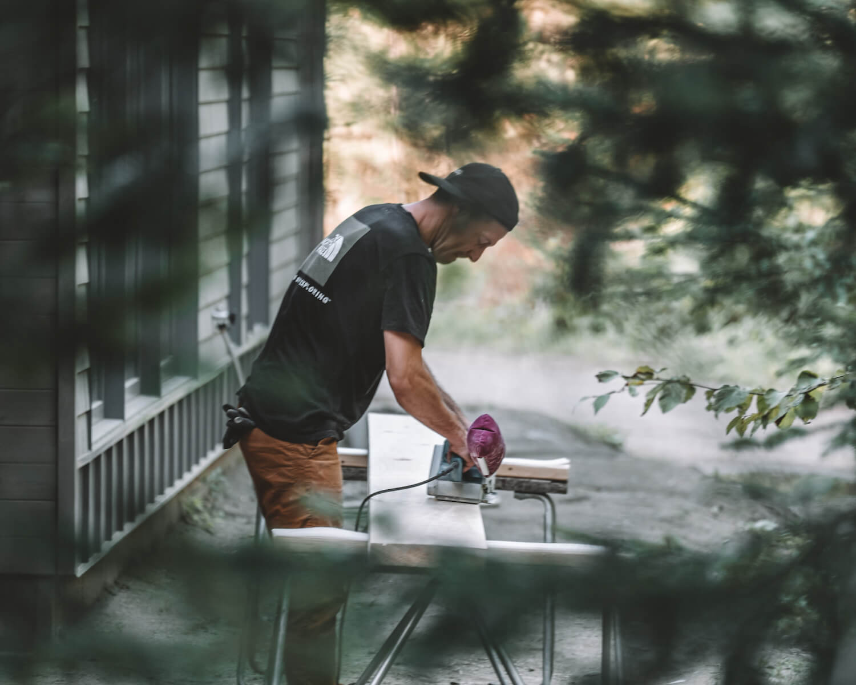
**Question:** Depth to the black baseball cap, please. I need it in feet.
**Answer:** 13.0 ft

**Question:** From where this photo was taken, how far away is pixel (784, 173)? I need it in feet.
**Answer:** 12.8 ft

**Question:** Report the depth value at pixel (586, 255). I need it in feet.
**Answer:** 12.9 ft

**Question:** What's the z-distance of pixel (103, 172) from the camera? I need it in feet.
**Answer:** 11.6 ft

